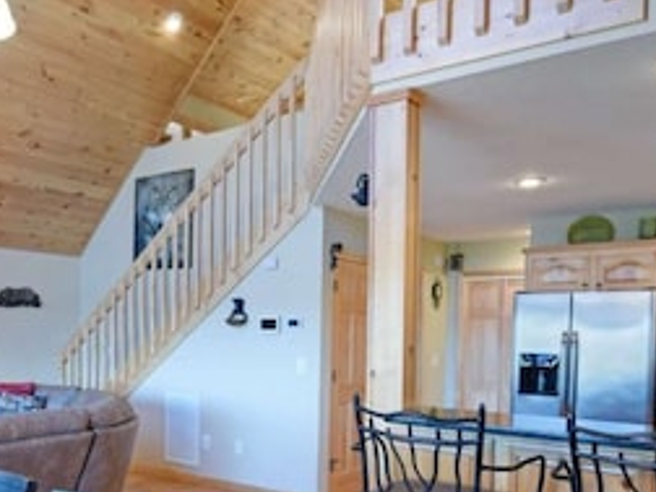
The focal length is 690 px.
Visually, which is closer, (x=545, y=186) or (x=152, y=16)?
(x=545, y=186)

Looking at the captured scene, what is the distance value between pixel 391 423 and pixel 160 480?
388 centimetres

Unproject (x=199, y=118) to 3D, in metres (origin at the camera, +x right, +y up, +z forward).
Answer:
(-1.58, 1.47, 8.39)

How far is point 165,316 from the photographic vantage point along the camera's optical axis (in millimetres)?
6369

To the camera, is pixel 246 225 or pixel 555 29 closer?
pixel 555 29

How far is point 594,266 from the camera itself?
19.6 feet

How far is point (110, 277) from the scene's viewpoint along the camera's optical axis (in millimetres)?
7636

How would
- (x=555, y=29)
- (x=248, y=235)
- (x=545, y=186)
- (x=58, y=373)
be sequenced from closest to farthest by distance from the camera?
(x=555, y=29)
(x=545, y=186)
(x=248, y=235)
(x=58, y=373)

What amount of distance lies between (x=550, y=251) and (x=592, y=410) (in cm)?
128

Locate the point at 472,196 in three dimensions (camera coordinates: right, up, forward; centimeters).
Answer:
(91, 29, 535)

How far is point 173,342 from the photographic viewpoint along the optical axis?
20.3 ft

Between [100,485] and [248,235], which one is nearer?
[100,485]

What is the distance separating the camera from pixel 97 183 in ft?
23.6

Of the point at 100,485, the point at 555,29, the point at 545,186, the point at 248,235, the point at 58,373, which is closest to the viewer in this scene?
the point at 555,29

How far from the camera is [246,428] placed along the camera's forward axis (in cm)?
572

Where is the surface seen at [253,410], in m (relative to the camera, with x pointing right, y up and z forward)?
(-0.64, -1.38, 5.71)

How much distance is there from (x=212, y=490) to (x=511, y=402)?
266 cm

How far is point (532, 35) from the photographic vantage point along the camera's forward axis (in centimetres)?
282

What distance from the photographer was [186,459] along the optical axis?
5.96m

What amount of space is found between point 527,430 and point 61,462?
2.37 metres

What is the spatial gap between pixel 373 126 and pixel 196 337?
3.45 meters

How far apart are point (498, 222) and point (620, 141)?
249cm

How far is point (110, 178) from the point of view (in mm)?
7265
